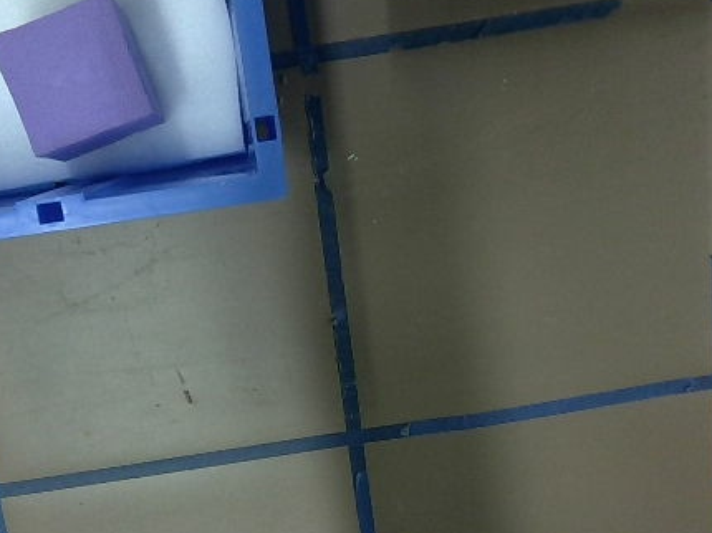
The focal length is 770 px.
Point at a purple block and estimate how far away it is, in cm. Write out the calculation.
Position in the image: (73, 67)
Endpoints: (16, 103), (139, 54)
Size in pixels = sqrt((139 - 16)^2 + (103 - 54)^2) = 132 px
Actual size ≈ 6.2 cm
Depth = focal length * actual size / size in pixels = 770 * 6.2 / 132 = 36.2 cm
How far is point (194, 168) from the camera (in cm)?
42.1
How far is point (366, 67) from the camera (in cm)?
44.2
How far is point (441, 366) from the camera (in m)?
0.485
